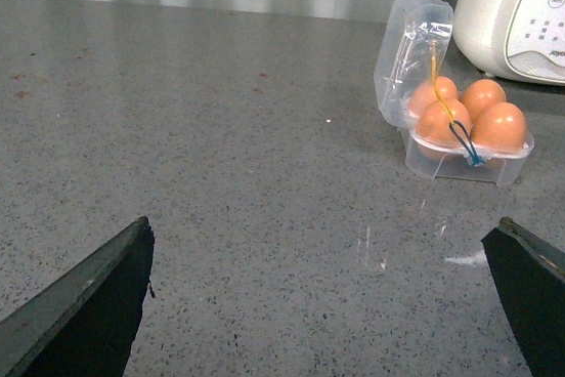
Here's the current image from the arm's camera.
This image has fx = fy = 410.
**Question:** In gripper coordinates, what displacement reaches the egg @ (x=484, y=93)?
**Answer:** right 16.9 centimetres / down 6.9 centimetres / forward 25.6 centimetres

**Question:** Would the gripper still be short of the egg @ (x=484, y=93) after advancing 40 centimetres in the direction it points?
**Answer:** no

